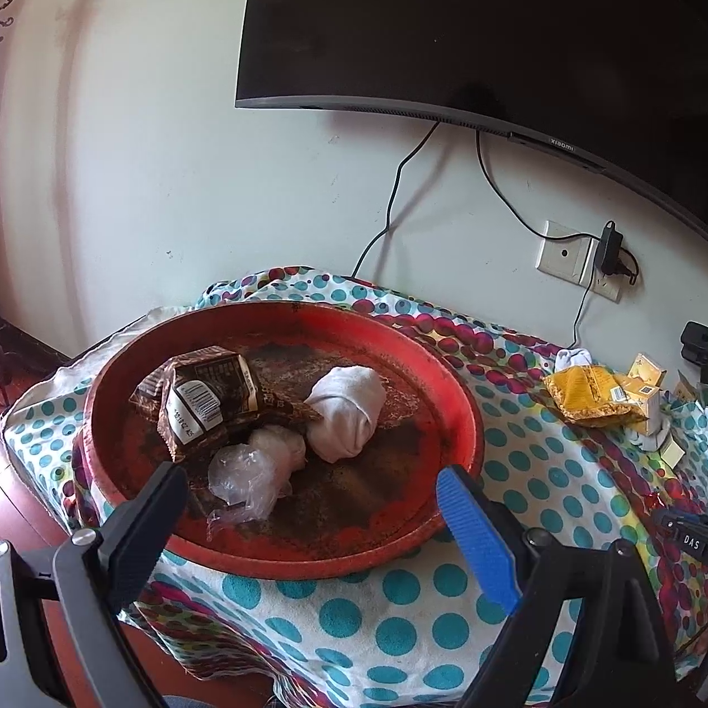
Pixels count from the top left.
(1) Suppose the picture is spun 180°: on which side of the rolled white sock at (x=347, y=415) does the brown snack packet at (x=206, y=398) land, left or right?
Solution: right
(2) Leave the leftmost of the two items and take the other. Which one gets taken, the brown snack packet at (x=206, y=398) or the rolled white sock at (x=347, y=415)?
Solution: the rolled white sock
